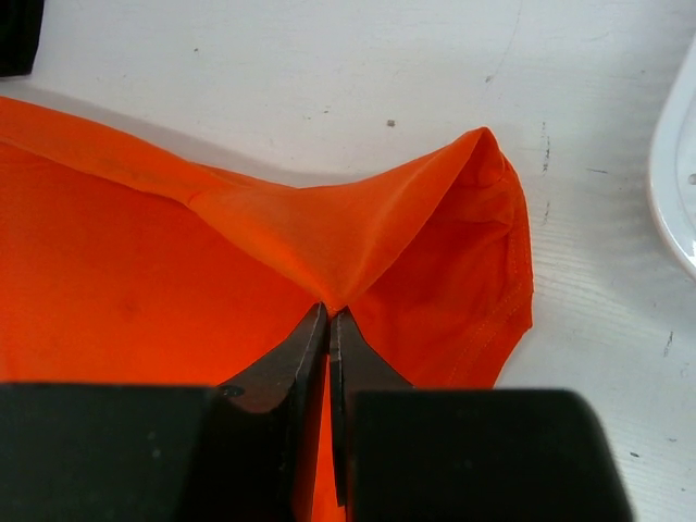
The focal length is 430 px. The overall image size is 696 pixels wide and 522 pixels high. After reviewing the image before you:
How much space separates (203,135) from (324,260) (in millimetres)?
255

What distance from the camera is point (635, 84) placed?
26.2 centimetres

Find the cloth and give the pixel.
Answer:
[327, 227]

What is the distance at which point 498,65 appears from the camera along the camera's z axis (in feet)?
0.957

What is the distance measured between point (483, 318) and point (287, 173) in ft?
0.618

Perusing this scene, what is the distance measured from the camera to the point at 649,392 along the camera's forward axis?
24.9 centimetres

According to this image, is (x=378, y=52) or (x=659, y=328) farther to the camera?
(x=378, y=52)

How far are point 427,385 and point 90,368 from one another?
329 mm

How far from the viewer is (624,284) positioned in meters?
0.257

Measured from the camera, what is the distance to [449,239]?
289 millimetres

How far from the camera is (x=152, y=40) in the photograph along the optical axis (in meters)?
0.409

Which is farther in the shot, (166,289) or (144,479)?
(166,289)

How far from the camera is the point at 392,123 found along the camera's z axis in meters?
0.317

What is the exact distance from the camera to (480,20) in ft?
0.979

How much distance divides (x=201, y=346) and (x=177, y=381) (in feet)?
0.135

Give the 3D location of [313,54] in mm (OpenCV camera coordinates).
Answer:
(-28, -173, 344)

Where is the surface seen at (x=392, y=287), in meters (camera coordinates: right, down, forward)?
(0.031, 0.014, 0.301)

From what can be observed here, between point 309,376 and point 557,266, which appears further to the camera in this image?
point 557,266
